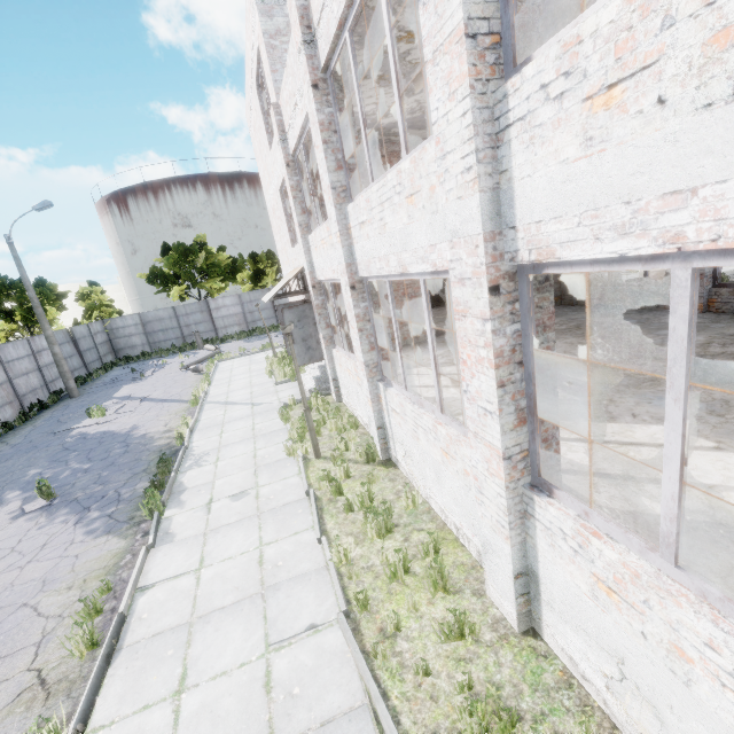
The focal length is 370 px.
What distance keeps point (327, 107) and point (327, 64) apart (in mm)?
586

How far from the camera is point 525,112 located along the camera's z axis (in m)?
2.58

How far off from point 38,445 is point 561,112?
1848 centimetres

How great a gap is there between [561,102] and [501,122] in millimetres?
573

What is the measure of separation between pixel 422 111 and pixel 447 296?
11.1 meters

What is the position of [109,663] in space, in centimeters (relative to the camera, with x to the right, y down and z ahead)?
(-331, 381, 471)

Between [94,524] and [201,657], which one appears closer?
[201,657]

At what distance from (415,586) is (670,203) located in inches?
200

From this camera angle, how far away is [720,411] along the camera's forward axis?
566 centimetres

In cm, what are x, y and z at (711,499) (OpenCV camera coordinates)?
(379, 146, 404)

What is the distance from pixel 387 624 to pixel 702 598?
337cm

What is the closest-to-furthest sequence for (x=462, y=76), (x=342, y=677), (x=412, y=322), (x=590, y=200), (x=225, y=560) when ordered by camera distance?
(x=590, y=200) → (x=462, y=76) → (x=342, y=677) → (x=225, y=560) → (x=412, y=322)

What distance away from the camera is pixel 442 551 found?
556cm

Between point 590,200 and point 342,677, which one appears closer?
point 590,200

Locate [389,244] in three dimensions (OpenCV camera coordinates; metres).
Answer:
(0.33, -1.80, 5.42)

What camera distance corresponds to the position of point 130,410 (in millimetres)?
16234

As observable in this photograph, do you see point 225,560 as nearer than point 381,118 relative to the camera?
Yes

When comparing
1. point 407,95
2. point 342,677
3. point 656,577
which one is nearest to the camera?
point 656,577

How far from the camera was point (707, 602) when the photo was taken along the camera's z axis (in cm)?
234

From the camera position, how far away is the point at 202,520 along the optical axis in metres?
7.43

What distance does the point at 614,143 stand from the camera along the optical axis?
207 cm

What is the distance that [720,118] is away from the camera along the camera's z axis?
1.62 meters

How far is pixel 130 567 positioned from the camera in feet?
21.2
